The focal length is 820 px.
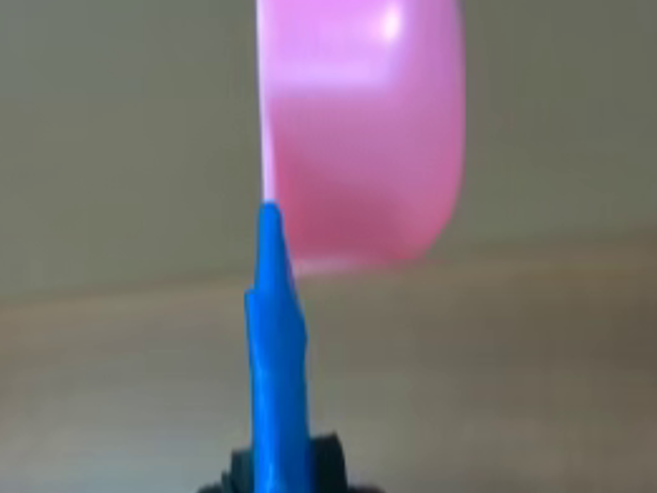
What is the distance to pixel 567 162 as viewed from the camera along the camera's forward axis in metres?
0.55

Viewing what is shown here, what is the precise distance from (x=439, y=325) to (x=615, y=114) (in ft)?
0.61

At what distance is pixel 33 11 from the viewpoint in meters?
0.53

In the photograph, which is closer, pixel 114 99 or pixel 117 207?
pixel 114 99

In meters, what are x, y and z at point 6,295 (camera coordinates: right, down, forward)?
(-0.324, 0.049, 0.808)

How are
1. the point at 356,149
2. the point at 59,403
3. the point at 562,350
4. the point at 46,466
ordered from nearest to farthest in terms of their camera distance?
the point at 356,149
the point at 562,350
the point at 46,466
the point at 59,403

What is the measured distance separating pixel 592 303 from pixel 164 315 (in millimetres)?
351

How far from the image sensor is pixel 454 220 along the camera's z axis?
1.994 feet

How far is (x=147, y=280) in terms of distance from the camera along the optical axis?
0.74 m

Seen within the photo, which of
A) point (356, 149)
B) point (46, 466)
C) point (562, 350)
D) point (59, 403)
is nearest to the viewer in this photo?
point (356, 149)

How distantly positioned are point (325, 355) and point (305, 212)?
47.7 cm

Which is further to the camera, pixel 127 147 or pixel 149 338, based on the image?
pixel 149 338

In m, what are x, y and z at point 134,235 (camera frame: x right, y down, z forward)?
(-0.167, -0.010, 0.695)

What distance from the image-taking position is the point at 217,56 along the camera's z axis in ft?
1.75

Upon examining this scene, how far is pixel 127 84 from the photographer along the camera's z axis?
1.863ft

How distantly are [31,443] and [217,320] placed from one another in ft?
0.59

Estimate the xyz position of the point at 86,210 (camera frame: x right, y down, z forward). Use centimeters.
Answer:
(-20.5, -3.1, 68.3)

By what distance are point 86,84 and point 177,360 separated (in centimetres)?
23.1

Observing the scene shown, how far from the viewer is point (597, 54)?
0.48 meters

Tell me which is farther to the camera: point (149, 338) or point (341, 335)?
point (149, 338)

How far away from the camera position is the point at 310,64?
0.13m

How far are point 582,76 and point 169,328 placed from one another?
0.39m

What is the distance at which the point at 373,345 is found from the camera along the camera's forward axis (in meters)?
0.60
